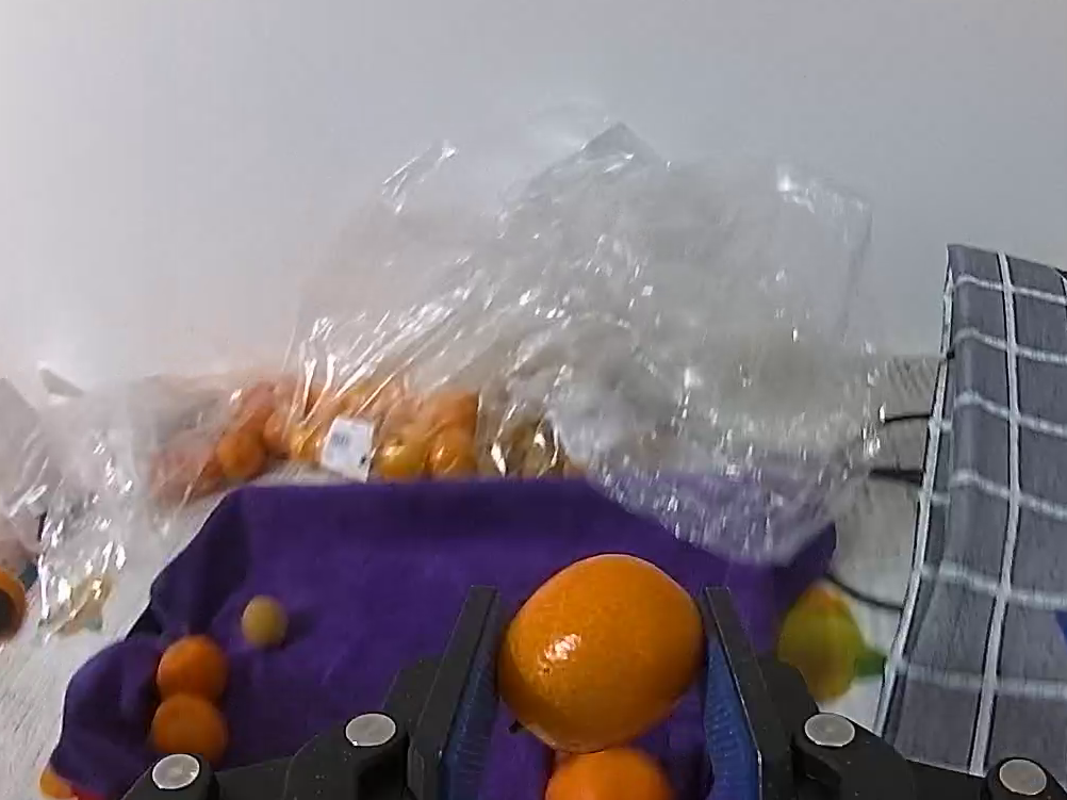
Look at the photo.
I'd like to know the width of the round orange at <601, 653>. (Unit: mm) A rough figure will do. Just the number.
30
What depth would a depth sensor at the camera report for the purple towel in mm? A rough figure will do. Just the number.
350
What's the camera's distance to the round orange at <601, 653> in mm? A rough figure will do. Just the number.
100
